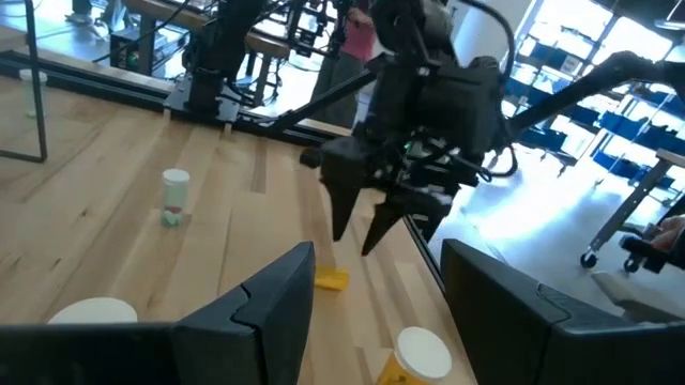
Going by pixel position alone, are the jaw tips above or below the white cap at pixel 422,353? above
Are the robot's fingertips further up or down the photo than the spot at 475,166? down
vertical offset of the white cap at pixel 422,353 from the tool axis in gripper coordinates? down by 15.0 cm
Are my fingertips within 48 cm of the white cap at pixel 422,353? yep
